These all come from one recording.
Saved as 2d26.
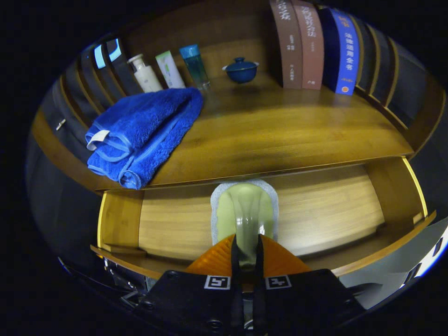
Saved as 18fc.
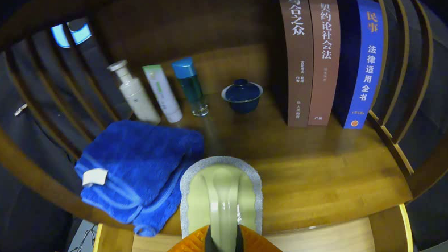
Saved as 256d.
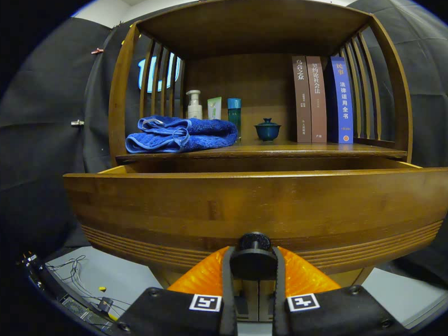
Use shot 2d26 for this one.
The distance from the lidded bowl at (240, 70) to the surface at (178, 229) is 0.355 meters.
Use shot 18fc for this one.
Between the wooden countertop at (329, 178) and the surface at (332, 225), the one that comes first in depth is the surface at (332, 225).
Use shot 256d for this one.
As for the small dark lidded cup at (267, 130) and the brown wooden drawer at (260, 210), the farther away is the small dark lidded cup.
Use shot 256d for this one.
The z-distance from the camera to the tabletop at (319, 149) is 0.238 meters.
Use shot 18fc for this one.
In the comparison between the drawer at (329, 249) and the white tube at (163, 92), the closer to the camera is the drawer.
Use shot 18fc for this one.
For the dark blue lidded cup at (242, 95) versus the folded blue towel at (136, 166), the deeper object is the dark blue lidded cup.
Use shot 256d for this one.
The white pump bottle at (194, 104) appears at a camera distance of 0.501 meters.
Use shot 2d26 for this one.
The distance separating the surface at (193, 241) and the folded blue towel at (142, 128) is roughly 0.210 meters.
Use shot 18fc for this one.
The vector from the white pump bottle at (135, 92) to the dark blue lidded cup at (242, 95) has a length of 0.202 meters.
